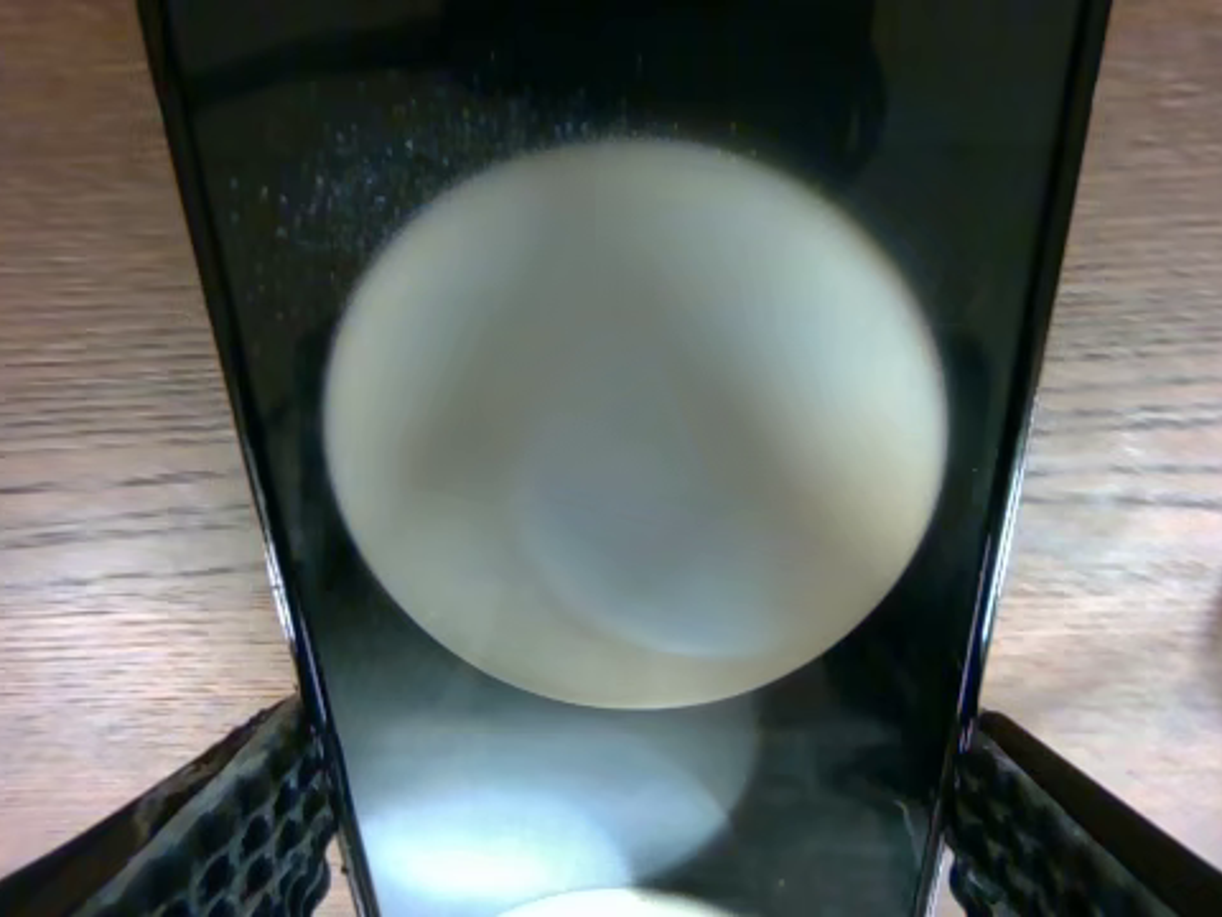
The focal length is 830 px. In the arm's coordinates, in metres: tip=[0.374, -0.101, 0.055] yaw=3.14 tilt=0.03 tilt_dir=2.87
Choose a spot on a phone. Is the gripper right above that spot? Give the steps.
Phone: at (749, 803)
Where the gripper would land: (650, 752)
Error right in the image ≈ 0.012 m
Error up in the image ≈ -0.007 m
Image right, in the arm's axes = (cos(yaw), sin(yaw)) = (cos(3.14), sin(3.14)) = (-1.000, 0.002)
Image up, in the arm's axes = (-sin(yaw), cos(yaw)) = (-0.002, -1.000)
Move = error right × image right + error up × image up = 0.012 × (-1.000, 0.002) + (-0.007) × (-0.002, -1.000) = (-0.012, 0.007) m
New position = tip + move = (0.374, -0.101) + (-0.012, 0.007) = (0.362, -0.094) m
Length of the move = √((-0.012)² + 0.007²) = 0.014 m
Lined up (within 0.02 m)? 0.014 < 0.02, so yes
